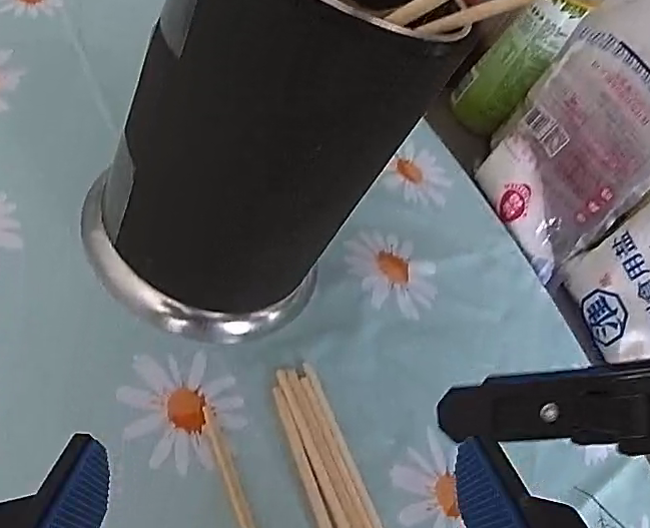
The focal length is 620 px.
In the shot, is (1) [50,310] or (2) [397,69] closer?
(2) [397,69]

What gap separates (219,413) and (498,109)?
0.349m

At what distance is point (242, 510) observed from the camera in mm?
227

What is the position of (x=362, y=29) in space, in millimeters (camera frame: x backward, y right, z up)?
(-166, 11, 66)

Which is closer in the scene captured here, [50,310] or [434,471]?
[50,310]

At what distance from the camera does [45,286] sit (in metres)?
0.247

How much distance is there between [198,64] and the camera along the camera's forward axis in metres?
0.187

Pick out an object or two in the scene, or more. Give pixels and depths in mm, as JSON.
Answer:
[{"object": "black cup holder", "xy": [284, 138], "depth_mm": 196}]

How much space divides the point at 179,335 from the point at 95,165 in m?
0.104

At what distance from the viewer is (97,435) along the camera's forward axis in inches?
8.64

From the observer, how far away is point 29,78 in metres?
0.313

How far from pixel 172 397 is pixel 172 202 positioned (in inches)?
3.15

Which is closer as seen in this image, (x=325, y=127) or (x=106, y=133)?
(x=325, y=127)

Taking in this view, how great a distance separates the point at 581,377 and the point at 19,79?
0.316 metres

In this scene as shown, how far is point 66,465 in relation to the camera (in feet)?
0.319

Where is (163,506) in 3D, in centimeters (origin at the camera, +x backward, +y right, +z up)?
(-21.5, -6.0, -9.1)

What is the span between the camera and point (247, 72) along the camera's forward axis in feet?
0.594

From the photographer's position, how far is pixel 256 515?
23.0 centimetres
